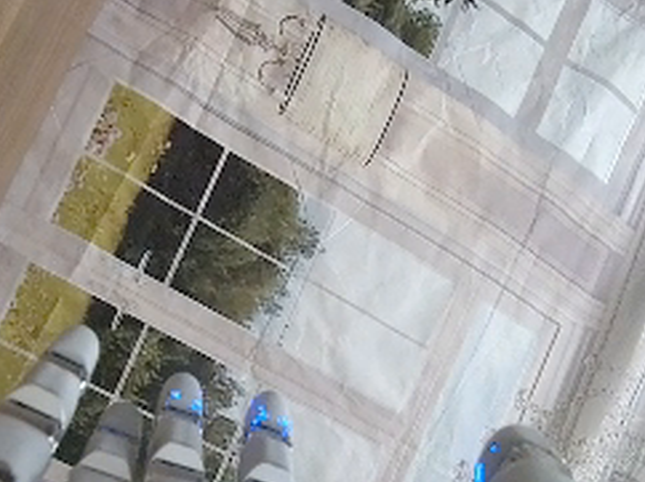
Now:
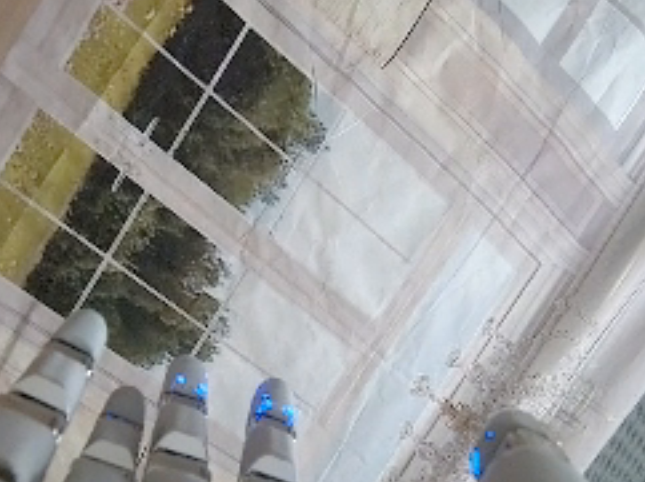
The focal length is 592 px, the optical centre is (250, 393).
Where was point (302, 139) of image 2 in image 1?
[297, 246]
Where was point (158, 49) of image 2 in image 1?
[142, 187]
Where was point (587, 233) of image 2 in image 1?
[600, 286]
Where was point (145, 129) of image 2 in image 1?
[138, 264]
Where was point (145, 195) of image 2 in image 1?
[146, 328]
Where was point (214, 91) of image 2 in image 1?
[203, 217]
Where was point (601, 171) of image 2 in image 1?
[599, 225]
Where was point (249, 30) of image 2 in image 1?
[228, 154]
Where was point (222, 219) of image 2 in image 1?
[227, 338]
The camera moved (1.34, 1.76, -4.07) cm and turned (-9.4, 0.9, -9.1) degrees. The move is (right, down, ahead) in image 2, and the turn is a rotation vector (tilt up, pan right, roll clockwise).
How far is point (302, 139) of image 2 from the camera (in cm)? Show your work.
In image 1: (297, 246)
Lens distortion: small, but non-square pixels can throw off triangulation
Depth by eye: about 64.3 cm
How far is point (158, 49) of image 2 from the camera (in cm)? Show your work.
In image 1: (142, 187)
Lens distortion: small, but non-square pixels can throw off triangulation
Depth by eye: about 59.9 cm
